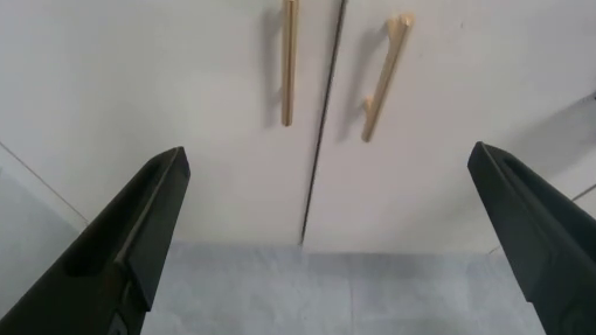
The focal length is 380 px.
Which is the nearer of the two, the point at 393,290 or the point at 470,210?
the point at 470,210

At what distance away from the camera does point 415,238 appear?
754 mm

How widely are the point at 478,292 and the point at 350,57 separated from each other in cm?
76.4

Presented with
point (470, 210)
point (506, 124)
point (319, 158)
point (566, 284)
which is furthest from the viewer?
point (470, 210)

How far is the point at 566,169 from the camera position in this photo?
0.526 metres

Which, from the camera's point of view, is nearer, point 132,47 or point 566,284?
point 566,284

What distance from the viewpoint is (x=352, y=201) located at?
2.012ft

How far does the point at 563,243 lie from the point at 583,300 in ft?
0.040

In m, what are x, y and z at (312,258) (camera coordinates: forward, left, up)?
(0.890, -0.035, -0.218)

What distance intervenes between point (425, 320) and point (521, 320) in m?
0.241

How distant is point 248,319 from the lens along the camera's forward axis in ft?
2.656

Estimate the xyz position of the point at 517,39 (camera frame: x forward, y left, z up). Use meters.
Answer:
(0.332, -0.197, 0.115)

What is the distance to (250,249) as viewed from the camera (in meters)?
0.894

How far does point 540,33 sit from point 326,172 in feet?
0.982

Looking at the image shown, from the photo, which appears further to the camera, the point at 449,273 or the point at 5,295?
the point at 449,273

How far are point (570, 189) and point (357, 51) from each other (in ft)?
1.499

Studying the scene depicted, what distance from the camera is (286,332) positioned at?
800mm

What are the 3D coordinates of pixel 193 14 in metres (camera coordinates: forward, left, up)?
(0.318, 0.088, 0.129)

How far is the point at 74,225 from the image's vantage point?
0.708m

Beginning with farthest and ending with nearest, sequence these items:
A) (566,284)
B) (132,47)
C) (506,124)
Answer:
(506,124), (132,47), (566,284)

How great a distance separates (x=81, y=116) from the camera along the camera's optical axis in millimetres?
434

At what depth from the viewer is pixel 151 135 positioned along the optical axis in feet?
1.530

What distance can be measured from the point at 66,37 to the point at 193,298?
2.088 ft
